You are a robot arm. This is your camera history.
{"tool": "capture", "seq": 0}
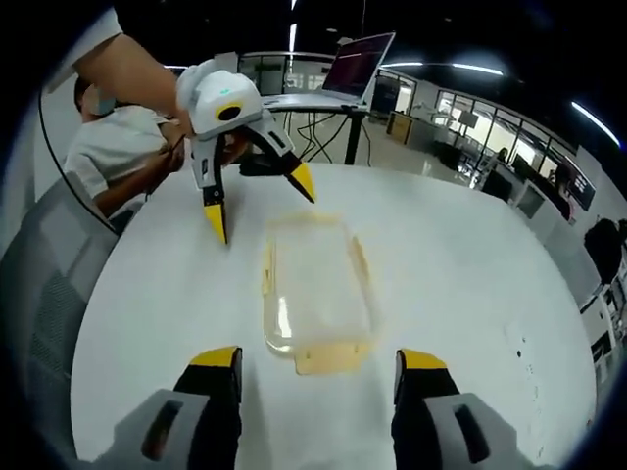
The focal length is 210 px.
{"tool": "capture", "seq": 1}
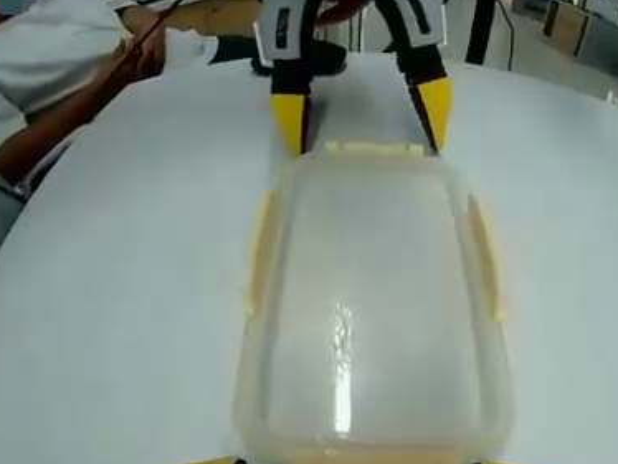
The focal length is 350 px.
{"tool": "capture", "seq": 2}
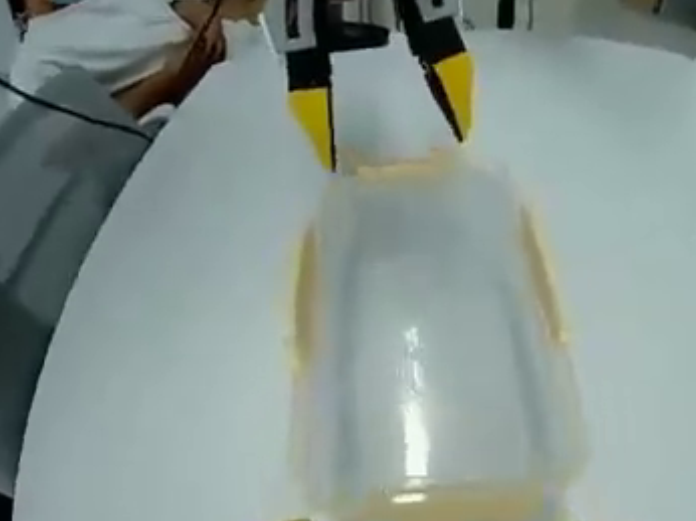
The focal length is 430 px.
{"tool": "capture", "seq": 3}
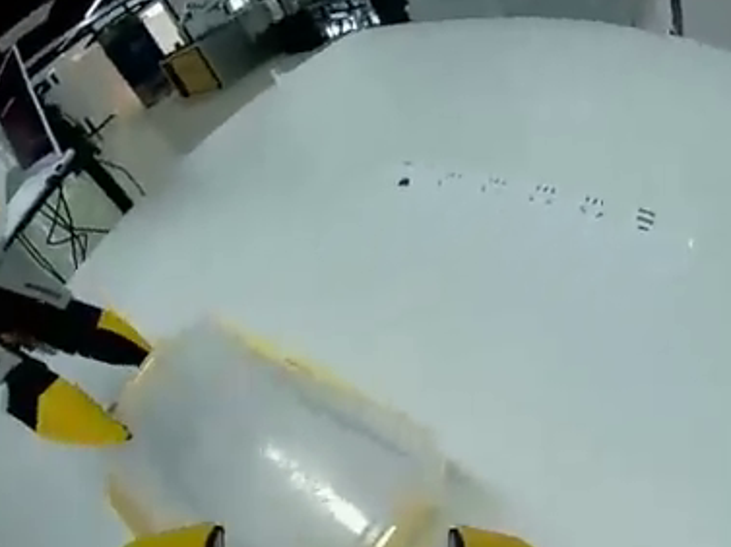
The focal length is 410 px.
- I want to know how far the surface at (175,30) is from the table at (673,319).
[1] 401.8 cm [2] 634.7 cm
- [2] 634.7 cm
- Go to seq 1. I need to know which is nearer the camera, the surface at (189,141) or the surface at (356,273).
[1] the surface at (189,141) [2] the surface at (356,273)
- [2] the surface at (356,273)
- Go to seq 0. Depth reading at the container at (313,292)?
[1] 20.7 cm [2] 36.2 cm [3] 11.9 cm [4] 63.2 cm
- [1] 20.7 cm
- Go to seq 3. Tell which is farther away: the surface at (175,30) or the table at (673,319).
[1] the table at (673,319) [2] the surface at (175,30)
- [2] the surface at (175,30)
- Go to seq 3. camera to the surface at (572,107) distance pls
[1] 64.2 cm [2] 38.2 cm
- [2] 38.2 cm
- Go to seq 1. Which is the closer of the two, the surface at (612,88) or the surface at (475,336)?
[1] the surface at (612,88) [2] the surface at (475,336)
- [2] the surface at (475,336)
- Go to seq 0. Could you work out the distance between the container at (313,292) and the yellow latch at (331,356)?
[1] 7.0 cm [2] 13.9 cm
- [1] 7.0 cm
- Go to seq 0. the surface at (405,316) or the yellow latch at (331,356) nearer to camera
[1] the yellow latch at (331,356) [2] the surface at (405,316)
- [1] the yellow latch at (331,356)
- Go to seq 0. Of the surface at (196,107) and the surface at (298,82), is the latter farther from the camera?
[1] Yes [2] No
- [1] Yes
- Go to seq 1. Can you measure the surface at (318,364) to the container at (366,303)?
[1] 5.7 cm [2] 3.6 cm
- [2] 3.6 cm
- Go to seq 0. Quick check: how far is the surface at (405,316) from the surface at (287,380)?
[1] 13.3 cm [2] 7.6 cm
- [1] 13.3 cm
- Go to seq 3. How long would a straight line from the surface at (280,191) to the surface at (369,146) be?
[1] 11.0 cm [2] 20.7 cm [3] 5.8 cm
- [1] 11.0 cm
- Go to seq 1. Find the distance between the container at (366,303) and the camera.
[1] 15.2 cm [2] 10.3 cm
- [1] 15.2 cm
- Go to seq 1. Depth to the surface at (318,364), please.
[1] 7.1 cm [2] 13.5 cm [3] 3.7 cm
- [2] 13.5 cm
